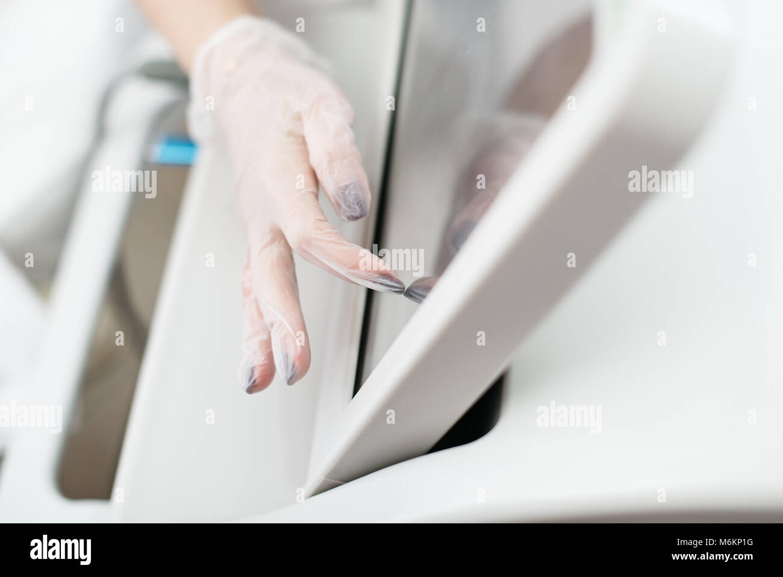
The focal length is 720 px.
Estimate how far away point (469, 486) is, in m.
0.30
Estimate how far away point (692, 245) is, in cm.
34.9
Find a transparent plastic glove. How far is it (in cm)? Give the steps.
Pixel: (282, 179)
Endpoints: (261, 20), (308, 368)
Size in the image = √((308 - 261)² + (368 - 20)²) = 351 px
True size ≈ 19.0 cm
Distance = focal length · true size / size in the image = 720 · 19.0 / 351 = 39.0 cm
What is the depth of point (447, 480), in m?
0.30
